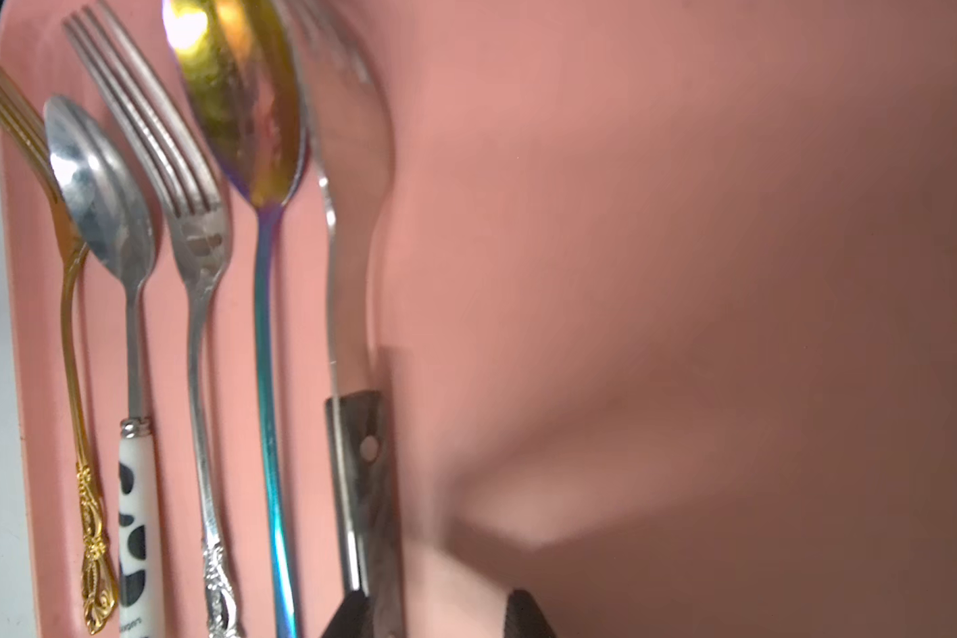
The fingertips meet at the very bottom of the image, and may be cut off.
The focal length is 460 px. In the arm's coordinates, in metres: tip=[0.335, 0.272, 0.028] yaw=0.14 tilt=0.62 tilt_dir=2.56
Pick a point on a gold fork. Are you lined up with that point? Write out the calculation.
Gold fork: pixel (11, 110)
Spot straight below the gripper: (465, 579)
Gap right in the image ≈ -0.166 m
Gap up in the image ≈ 0.124 m
Image right, in the arm's axes = (cos(yaw), sin(yaw)) = (cos(0.14), sin(0.14)) = (0.990, 0.140)
Image up, in the arm's axes = (-sin(yaw), cos(yaw)) = (-0.140, 0.990)
Move = gap right * image right + gap up * image up = -0.166 * (0.990, 0.140) + 0.124 * (-0.140, 0.990) = (-0.182, 0.100) m
Goal = tip + move = (0.335, 0.272) + (-0.182, 0.100) = (0.153, 0.372) m
Length of the move = sqrt((-0.182)^2 + 0.100^2) = 0.208 m
Lined up (within 0.02 m)? 0.208 >= 0.02, so no
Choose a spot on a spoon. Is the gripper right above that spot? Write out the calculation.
Spoon: pixel (102, 194)
Spot straight below the gripper: (465, 579)
Gap right in the image ≈ -0.117 m
Gap up in the image ≈ 0.092 m
Image right, in the arm's axes = (cos(yaw), sin(yaw)) = (cos(0.14), sin(0.14)) = (0.990, 0.140)
Image up, in the arm's axes = (-sin(yaw), cos(yaw)) = (-0.140, 0.990)
Move = gap right * image right + gap up * image up = -0.117 * (0.990, 0.140) + 0.092 * (-0.140, 0.990) = (-0.129, 0.075) m
Goal = tip + move = (0.335, 0.272) + (-0.129, 0.075) = (0.206, 0.347) m
Length of the move = sqrt((-0.129)^2 + 0.075^2) = 0.149 m
Lined up (within 0.02 m)? 0.149 >= 0.02, so no
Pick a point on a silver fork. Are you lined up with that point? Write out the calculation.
Silver fork: pixel (133, 93)
Spot straight below the gripper: (465, 579)
Gap right in the image ≈ -0.100 m
Gap up in the image ≈ 0.117 m
Image right, in the arm's axes = (cos(yaw), sin(yaw)) = (cos(0.14), sin(0.14)) = (0.990, 0.140)
Image up, in the arm's axes = (-sin(yaw), cos(yaw)) = (-0.140, 0.990)
Move = gap right * image right + gap up * image up = -0.100 * (0.990, 0.140) + 0.117 * (-0.140, 0.990) = (-0.115, 0.102) m
Goal = tip + move = (0.335, 0.272) + (-0.115, 0.102) = (0.220, 0.374) m
Length of the move = sqrt((-0.115)^2 + 0.102^2) = 0.154 m
Lined up (within 0.02 m)? 0.154 >= 0.02, so no
